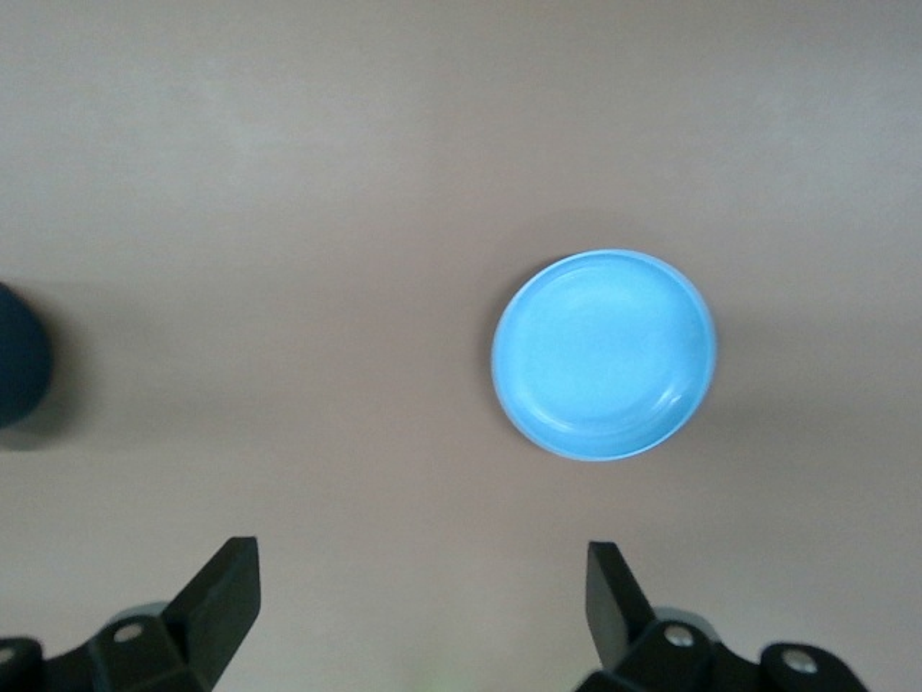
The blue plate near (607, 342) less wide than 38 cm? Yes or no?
Yes.
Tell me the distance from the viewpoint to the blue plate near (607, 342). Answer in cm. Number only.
51.7
